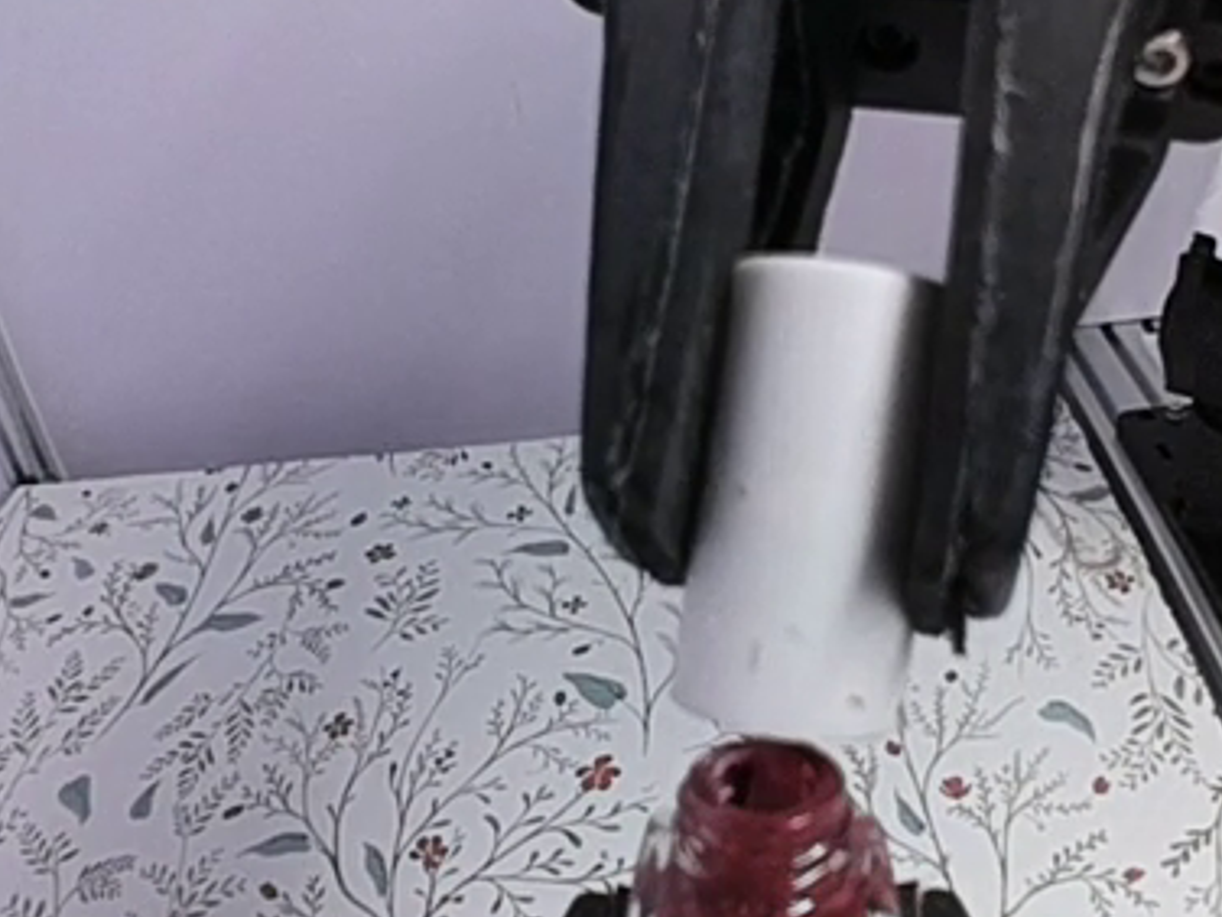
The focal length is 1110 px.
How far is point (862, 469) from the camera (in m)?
0.07
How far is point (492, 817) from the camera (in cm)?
40.7
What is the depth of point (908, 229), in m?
0.65
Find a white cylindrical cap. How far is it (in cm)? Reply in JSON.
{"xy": [794, 638], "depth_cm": 6.7}
